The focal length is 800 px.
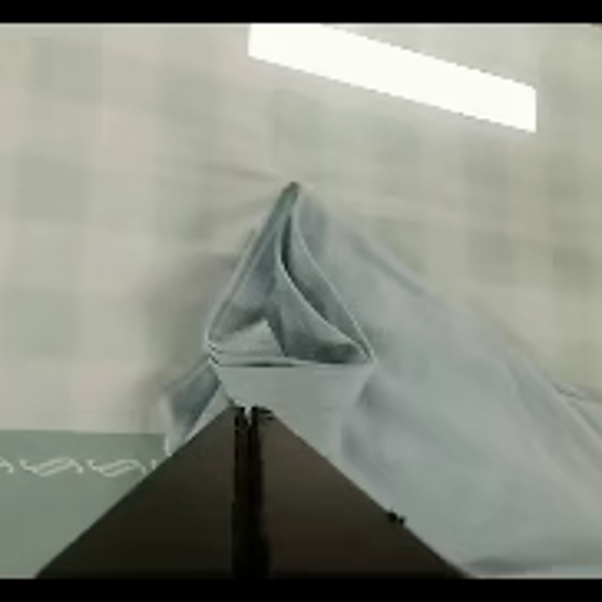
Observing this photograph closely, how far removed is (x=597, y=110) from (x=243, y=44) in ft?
1.019

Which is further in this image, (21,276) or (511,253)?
(511,253)

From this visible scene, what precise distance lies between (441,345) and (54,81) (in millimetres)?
292

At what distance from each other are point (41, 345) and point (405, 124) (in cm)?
29.6

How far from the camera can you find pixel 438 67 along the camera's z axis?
1.932ft

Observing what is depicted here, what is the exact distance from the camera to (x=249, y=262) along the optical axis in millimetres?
479

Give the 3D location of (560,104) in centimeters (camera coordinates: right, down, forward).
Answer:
(20.4, -15.5, 63.9)

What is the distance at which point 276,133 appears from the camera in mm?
511

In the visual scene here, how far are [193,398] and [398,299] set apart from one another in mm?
158

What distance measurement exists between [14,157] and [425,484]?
0.312 m

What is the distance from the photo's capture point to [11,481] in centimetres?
38.8

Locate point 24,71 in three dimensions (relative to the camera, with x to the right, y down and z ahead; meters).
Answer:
(-0.155, -0.130, 0.443)

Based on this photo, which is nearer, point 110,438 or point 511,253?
point 110,438

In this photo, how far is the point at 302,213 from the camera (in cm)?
50.6

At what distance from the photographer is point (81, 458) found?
0.406 metres

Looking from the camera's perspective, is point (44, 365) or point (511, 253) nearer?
point (44, 365)

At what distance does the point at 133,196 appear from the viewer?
0.456m

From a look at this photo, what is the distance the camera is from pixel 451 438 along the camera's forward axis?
1.697 feet

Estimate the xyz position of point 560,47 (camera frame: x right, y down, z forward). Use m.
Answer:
(0.209, -0.205, 0.656)

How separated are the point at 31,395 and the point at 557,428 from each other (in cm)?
35.5

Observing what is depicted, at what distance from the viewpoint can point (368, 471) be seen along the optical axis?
48.4cm
